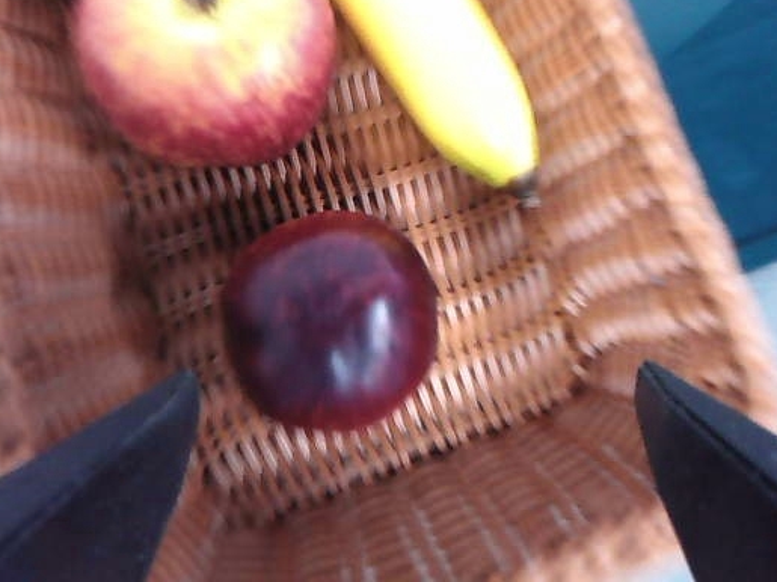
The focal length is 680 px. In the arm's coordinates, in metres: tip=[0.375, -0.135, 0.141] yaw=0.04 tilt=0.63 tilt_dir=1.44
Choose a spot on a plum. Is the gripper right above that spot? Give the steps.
Plum: pixel (329, 318)
Going straight down, the gripper lands at: (402, 390)
Gap right in the picture: about -0.017 m
Gap up in the picture: about 0.018 m
Picture right, in the arm's axes = (cos(yaw), sin(yaw)) = (cos(0.04), sin(0.04)) = (0.999, 0.040)
Picture up, in the arm's axes = (-sin(yaw), cos(yaw)) = (-0.040, 0.999)
Move = gap right * picture right + gap up * picture up = -0.017 * (0.999, 0.040) + 0.018 * (-0.040, 0.999) = (-0.018, 0.017) m
New position = tip + move = (0.375, -0.135) + (-0.018, 0.017) = (0.357, -0.118) m
Distance to move = sqrt((-0.018)^2 + 0.017^2) = 0.025 m
Lined up (within 0.02 m)? 0.025 >= 0.02, so no
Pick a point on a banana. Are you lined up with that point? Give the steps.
Banana: pixel (402, 17)
Going straight down, the gripper lands at: (402, 390)
Gap right in the picture: about 0.001 m
Gap up in the picture: about 0.110 m
Picture right, in the arm's axes = (cos(yaw), sin(yaw)) = (cos(0.04), sin(0.04)) = (0.999, 0.040)
Picture up, in the arm's axes = (-sin(yaw), cos(yaw)) = (-0.040, 0.999)
Move = gap right * picture right + gap up * picture up = 0.001 * (0.999, 0.040) + 0.110 * (-0.040, 0.999) = (-0.003, 0.110) m
New position = tip + move = (0.375, -0.135) + (-0.003, 0.110) = (0.372, -0.025) m
Distance to move = sqrt((-0.003)^2 + 0.110^2) = 0.110 m
Lined up (within 0.02 m)? 0.110 >= 0.02, so no
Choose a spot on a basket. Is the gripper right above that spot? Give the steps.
Basket: pixel (592, 267)
Going straight down, the gripper lands at: (402, 390)
Gap right in the picture: about 0.066 m
Gap up in the picture: about 0.039 m
Picture right, in the arm's axes = (cos(yaw), sin(yaw)) = (cos(0.04), sin(0.04)) = (0.999, 0.040)
Picture up, in the arm's axes = (-sin(yaw), cos(yaw)) = (-0.040, 0.999)
Move = gap right * picture right + gap up * picture up = 0.066 * (0.999, 0.040) + 0.039 * (-0.040, 0.999) = (0.064, 0.042) m
New position = tip + move = (0.375, -0.135) + (0.064, 0.042) = (0.439, -0.093) m
Distance to move = sqrt(0.064^2 + 0.042^2) = 0.077 m
Lined up (within 0.02 m)? 0.077 >= 0.02, so no
